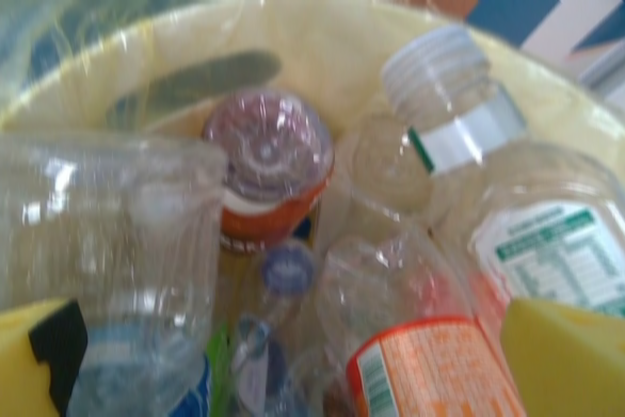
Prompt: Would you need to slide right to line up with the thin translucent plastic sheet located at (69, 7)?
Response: no

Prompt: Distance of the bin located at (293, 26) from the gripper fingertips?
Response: 12.5 cm

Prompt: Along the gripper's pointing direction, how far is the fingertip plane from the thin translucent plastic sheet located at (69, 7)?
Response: 6.6 cm

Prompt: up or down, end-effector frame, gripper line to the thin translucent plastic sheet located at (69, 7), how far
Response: 6.0 cm up

